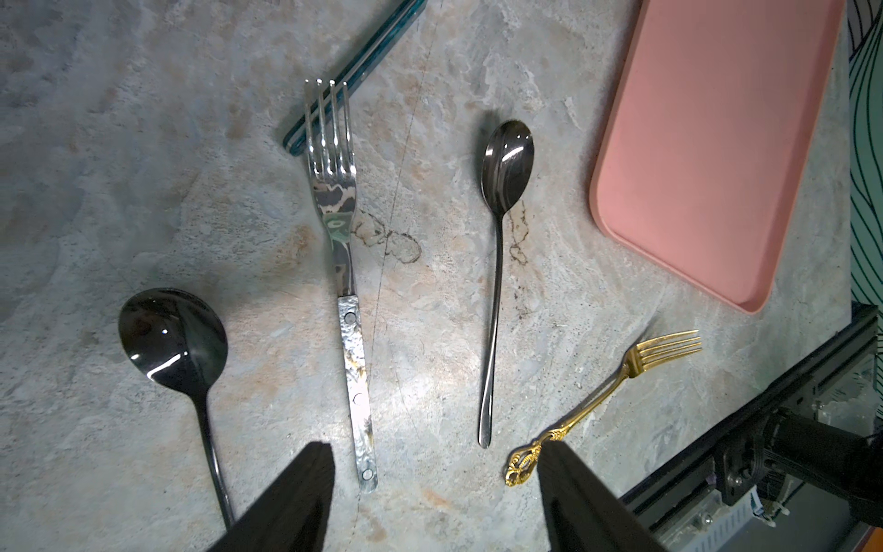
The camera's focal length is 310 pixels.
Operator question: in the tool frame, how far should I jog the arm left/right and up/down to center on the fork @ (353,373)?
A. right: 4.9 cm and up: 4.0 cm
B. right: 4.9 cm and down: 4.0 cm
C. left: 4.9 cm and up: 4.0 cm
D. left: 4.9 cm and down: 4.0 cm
D.
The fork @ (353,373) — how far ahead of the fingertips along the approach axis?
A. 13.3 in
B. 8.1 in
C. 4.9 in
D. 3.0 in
D.
